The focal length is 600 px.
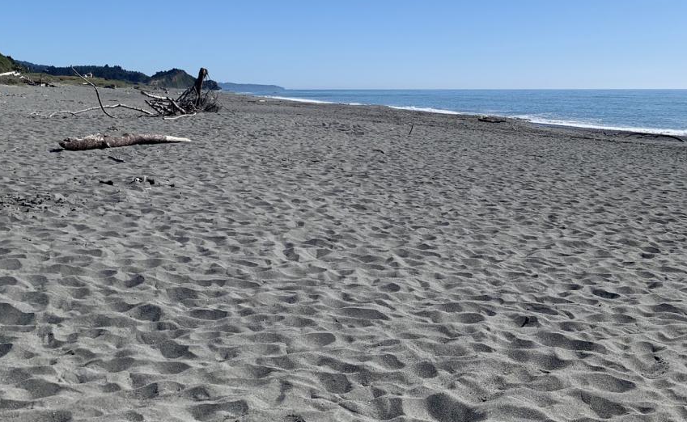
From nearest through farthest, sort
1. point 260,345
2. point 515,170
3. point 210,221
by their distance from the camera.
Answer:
1. point 260,345
2. point 210,221
3. point 515,170

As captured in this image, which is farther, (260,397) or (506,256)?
(506,256)

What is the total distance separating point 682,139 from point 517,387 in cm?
2863

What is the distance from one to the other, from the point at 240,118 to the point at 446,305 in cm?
2052

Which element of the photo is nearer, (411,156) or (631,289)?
(631,289)

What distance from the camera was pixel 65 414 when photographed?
3.50 meters

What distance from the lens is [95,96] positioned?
3834 cm

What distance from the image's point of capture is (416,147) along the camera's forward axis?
17.9 metres

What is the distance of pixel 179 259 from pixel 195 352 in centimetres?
211

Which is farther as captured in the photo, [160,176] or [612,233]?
[160,176]

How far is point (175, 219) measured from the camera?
7873 millimetres

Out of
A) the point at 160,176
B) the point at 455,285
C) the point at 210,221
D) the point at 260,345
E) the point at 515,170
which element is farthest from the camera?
the point at 515,170

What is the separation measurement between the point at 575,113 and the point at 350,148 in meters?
42.9

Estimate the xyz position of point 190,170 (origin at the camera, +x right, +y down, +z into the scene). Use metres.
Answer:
(-2.81, -0.75, 11.39)

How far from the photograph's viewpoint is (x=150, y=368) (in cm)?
412

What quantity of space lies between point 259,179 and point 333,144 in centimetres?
646

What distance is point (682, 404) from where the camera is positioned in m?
3.77

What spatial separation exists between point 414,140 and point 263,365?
16586 millimetres

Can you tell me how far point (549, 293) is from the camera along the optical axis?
5777mm

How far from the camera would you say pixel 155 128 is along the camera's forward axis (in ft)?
62.5

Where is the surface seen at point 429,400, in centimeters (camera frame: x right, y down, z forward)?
(54, 119, 381)

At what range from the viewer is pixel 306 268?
6.30 metres

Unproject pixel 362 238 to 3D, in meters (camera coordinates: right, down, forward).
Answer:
(0.25, 0.34, 7.47)
